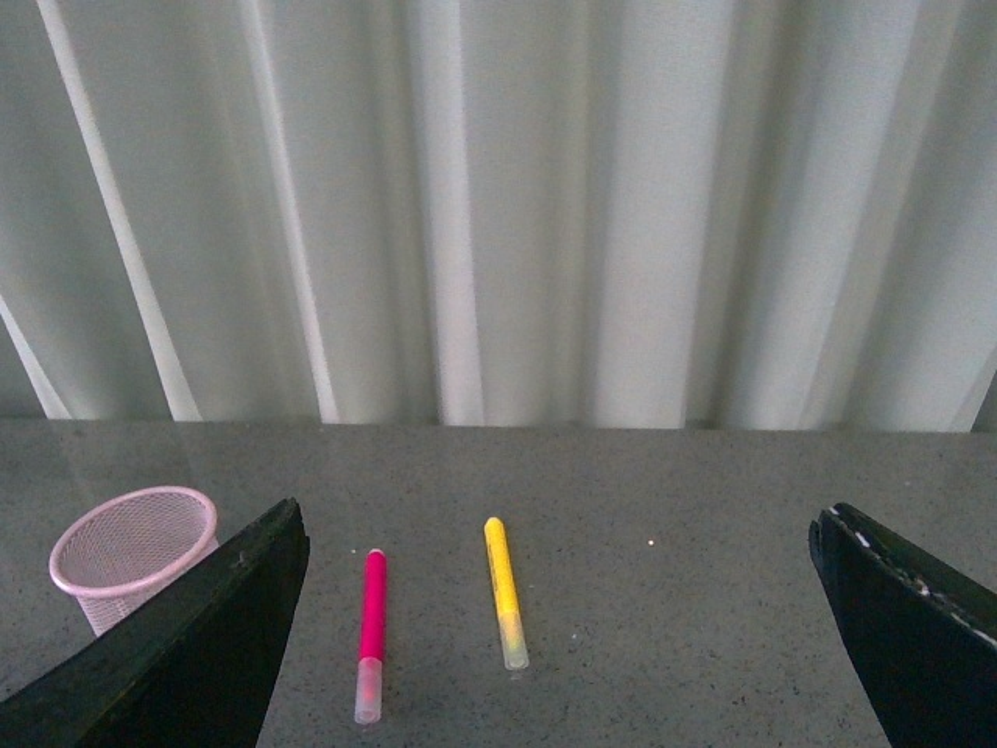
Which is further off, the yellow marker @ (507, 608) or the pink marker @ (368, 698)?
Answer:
The yellow marker
